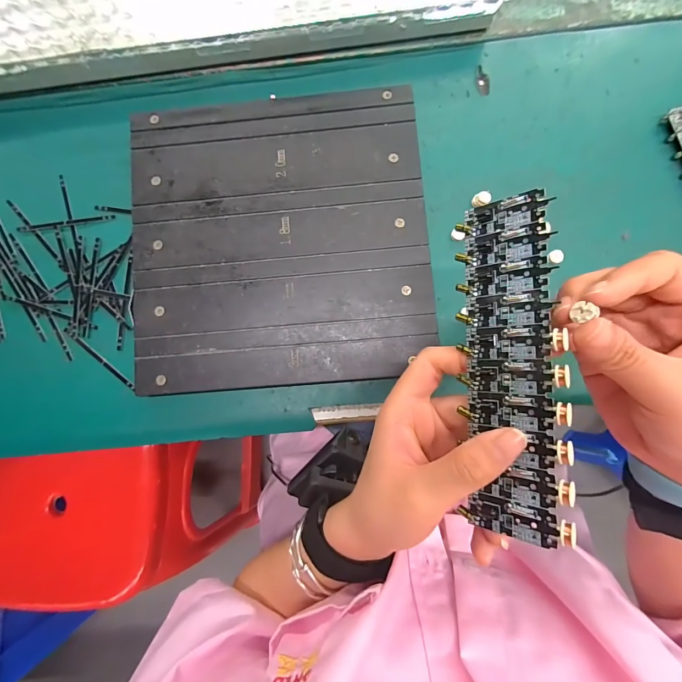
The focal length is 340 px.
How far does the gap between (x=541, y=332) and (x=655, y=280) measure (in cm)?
4.9

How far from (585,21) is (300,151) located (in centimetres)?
26.0

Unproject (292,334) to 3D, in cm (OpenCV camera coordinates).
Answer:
(-3.6, -0.5, 25.2)

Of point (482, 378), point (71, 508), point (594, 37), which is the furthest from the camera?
point (71, 508)

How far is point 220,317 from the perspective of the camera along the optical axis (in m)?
0.256

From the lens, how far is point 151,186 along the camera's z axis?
0.266m

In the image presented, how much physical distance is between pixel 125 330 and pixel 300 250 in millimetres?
155

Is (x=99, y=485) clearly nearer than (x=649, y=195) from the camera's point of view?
No

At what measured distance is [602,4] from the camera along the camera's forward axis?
27.9 centimetres

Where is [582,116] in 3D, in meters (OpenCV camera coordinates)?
(0.196, -0.182, 0.274)

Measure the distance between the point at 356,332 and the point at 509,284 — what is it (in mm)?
114

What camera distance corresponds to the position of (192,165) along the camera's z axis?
0.267 meters

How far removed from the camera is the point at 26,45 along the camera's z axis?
265 millimetres

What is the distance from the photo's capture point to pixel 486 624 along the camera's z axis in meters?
0.189

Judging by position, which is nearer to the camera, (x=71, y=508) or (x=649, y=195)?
(x=649, y=195)

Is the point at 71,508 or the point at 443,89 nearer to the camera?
the point at 443,89

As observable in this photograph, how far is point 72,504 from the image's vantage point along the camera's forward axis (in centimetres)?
51.3

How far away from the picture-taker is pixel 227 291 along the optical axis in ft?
0.843

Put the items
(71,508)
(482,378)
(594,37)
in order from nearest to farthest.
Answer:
(482,378) < (594,37) < (71,508)

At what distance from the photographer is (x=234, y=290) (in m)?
0.257

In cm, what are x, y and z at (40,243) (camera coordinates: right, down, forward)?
(-24.9, -8.1, 27.9)

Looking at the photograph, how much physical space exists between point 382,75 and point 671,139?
0.235 metres

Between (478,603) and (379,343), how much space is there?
0.555 feet
